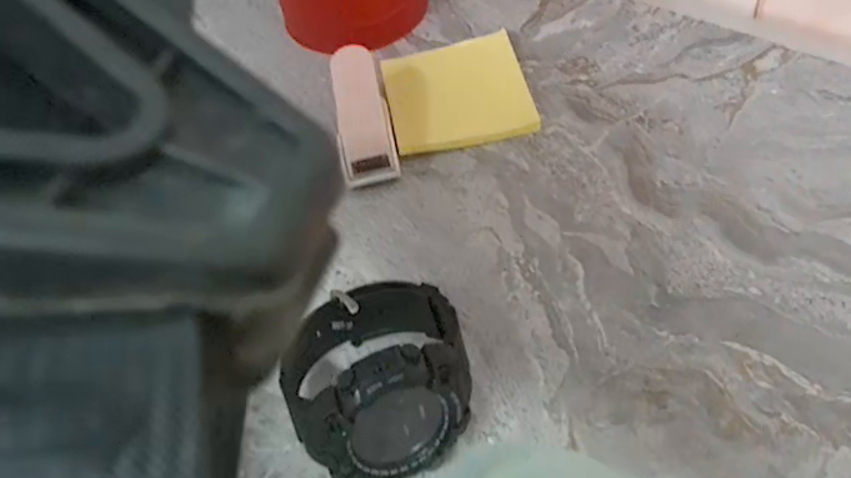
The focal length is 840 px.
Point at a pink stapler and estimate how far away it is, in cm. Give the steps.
Position in the image: (364, 134)
Opposite edges: (351, 46), (375, 184)
Size in the image = √((375 − 351)² + (184 − 46)²) = 140 px
Physical size ≈ 7.0 cm
Distance = focal length × physical size ÷ size in the image = 840 × 7.0 ÷ 140 = 42.0 cm
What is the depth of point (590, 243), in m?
0.39
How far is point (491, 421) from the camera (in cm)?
33.5
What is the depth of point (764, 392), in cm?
33.5
